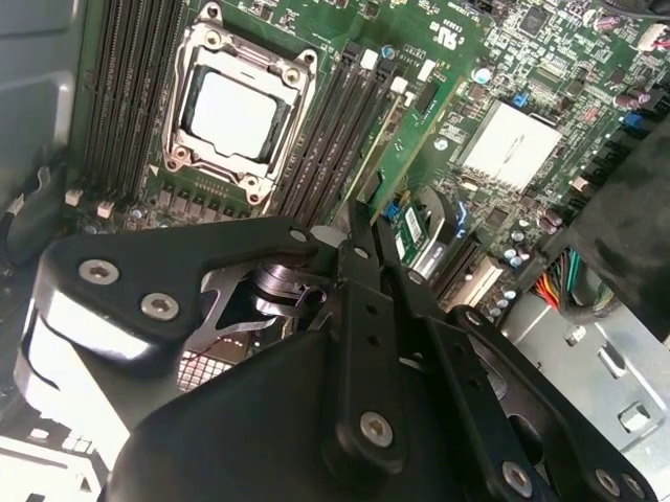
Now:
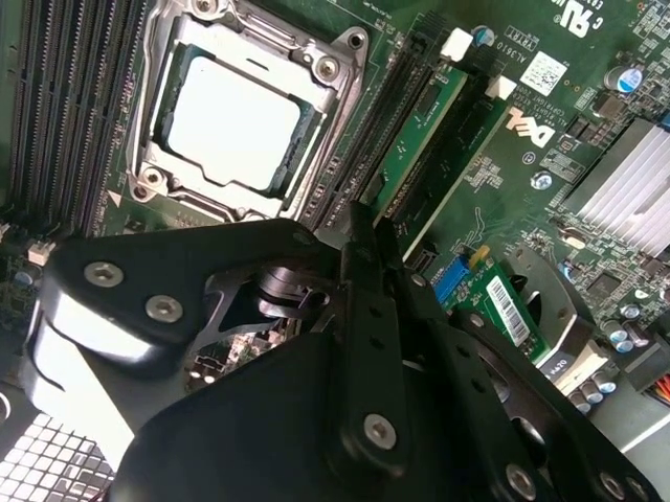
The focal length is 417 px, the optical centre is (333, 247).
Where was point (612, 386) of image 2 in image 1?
[513, 294]
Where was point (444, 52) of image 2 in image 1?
[362, 64]
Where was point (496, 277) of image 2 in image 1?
[410, 208]
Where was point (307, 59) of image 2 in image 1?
[278, 70]
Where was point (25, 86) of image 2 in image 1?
[97, 96]
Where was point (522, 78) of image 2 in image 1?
[419, 77]
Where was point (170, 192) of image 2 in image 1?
[192, 163]
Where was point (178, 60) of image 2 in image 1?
[196, 74]
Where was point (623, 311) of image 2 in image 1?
[513, 236]
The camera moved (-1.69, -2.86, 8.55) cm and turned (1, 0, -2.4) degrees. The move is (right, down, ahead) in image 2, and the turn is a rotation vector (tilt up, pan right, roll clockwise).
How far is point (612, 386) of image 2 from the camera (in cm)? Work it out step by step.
In image 1: (513, 294)
Lens distortion: small
With the camera's turn undone = (513, 294) rotated by (-1, 0, 2.4) degrees = (511, 309)
Disparity in x = 511 - 612 = -101 px
Pixels from centre = 511 - 333 = 178 px
Depth = (focal length · move right - pixels from centre · move ahead) / disparity = (417 · (-1.69) - 178 · 8.55) / (-101) = (-704.73 - 1521.9) / (-101) = -2226.63 / (-101) = 22.0 cm
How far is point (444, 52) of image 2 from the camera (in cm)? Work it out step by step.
In image 1: (362, 64)
Lens distortion: small
With the camera's turn undone = (362, 64) rotated by (-1, 0, 2.4) degrees = (369, 74)
Disparity in x = 369 - 444 = -75 px
Pixels from centre = 369 - 333 = 36 px
Depth = (focal length · move right - pixels from centre · move ahead) / disparity = (417 · (-1.69) - 36 · 8.55) / (-75) = (-704.73 - 307.8) / (-75) = -1012.53 / (-75) = 13.5 cm
